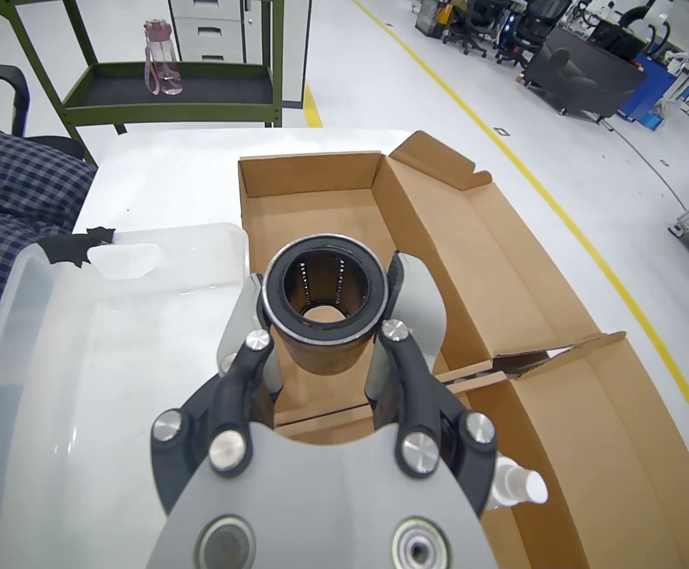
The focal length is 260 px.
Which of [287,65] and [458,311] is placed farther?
[287,65]

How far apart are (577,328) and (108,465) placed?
0.581 m

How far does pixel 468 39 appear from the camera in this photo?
10.502 ft

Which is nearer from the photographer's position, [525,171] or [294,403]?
[294,403]

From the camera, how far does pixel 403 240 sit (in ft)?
1.182

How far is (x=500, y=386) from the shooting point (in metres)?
0.237

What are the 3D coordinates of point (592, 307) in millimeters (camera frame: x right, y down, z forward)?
(1239, 151, 1164)

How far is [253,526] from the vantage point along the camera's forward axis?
0.150 feet

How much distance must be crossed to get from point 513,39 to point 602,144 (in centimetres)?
196.4

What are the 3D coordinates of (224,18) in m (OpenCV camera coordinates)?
(-0.634, -1.448, 1.333)

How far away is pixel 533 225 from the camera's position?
55.68 inches

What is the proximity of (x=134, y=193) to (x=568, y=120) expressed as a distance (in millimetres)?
3880

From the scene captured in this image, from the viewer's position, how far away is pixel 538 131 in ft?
7.183

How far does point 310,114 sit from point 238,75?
79.2 centimetres

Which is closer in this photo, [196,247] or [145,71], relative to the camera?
[196,247]

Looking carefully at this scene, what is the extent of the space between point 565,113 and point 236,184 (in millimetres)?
3861

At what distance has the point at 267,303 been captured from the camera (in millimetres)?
103

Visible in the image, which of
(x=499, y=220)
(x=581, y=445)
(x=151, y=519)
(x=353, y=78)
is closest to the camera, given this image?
(x=151, y=519)

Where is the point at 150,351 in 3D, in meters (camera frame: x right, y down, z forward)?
(-0.201, 0.081, 0.271)

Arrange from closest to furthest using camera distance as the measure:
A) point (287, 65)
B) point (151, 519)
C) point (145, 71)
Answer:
point (151, 519) → point (145, 71) → point (287, 65)

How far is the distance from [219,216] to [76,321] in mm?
210

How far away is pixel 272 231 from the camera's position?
367 mm

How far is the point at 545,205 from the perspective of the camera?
1556mm
